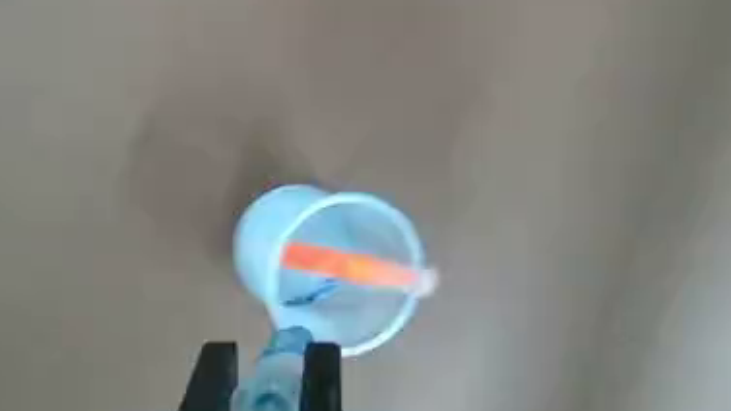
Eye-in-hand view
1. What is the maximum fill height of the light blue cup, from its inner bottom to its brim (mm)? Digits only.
90
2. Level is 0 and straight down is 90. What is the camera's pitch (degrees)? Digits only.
66
